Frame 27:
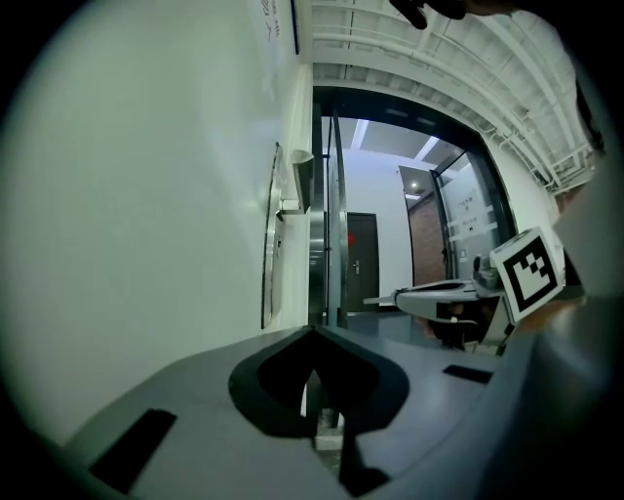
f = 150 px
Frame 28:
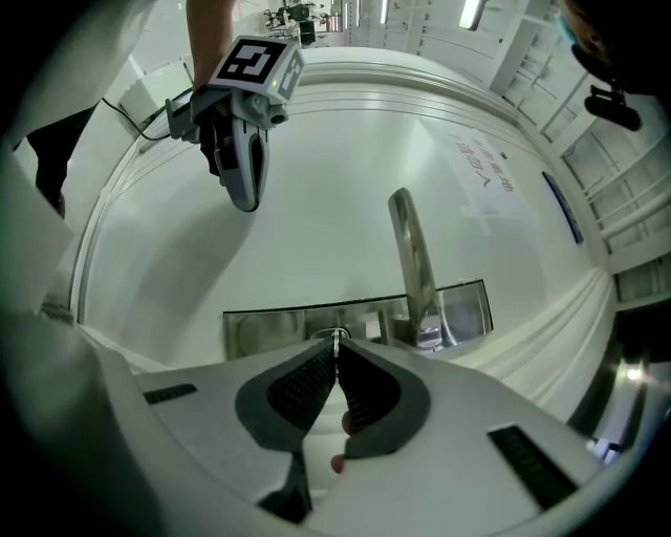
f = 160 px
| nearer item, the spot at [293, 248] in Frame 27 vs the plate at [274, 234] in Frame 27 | The plate at [274, 234] in Frame 27 |
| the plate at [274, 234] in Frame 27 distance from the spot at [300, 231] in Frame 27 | 124 millimeters |
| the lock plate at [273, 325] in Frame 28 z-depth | 153 millimeters |
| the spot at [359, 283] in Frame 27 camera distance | 3102 millimeters |
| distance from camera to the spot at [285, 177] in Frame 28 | 220 millimeters |
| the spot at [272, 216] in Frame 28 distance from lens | 202 millimeters |
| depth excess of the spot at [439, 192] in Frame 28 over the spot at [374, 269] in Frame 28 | 33 millimeters |
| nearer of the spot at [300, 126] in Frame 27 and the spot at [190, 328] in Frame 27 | The spot at [190, 328] in Frame 27 |
